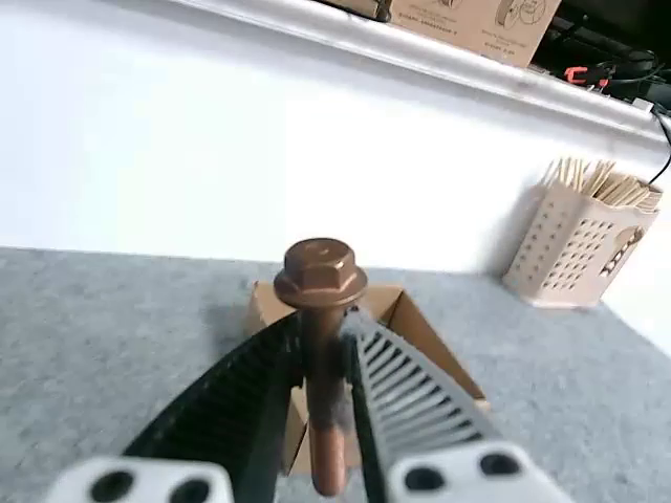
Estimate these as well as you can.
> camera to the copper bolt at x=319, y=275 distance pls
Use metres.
Roughly 0.104 metres.
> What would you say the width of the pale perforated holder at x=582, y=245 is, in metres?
About 0.133 metres across.
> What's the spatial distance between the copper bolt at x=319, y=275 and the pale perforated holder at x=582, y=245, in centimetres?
Around 56.7 centimetres.
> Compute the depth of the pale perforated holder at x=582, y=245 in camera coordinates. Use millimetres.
Estimated at 581 millimetres.
